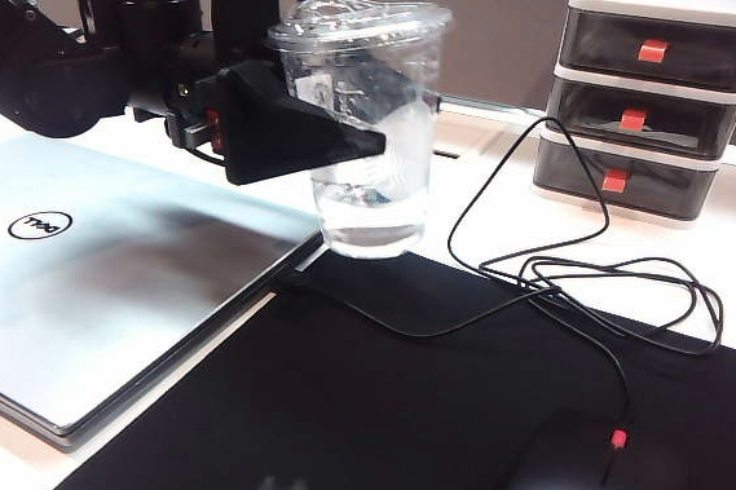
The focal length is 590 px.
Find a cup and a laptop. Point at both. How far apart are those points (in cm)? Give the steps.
Cup: pixel (361, 58), depth ~ 27.1 cm
Laptop: pixel (82, 268), depth ~ 35.8 cm
Difference across the image ~ 19.2 cm
Depth difference = 35.8 - 27.1 = 8.7 cm
Straight-line distance = sqrt(difference across the image**2 + depth difference**2) = sqrt(19.2**2 + 8.7**2) = 21.1 cm
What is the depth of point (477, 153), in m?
0.581
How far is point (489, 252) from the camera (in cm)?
42.3
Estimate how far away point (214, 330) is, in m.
0.329
